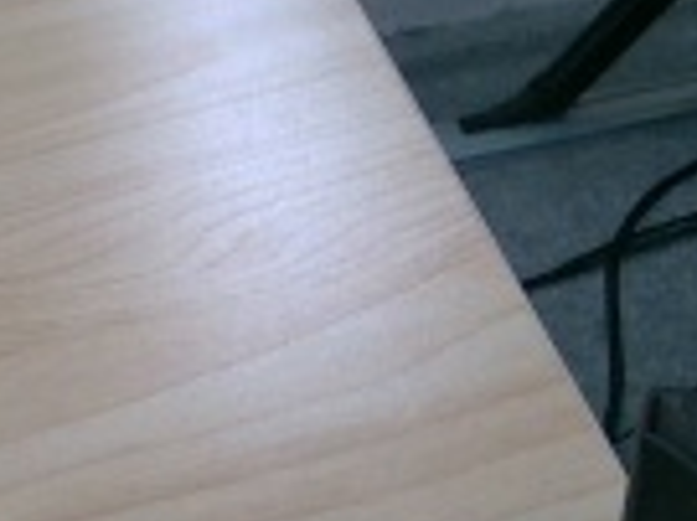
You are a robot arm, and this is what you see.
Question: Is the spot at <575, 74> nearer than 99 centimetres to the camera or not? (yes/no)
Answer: No.

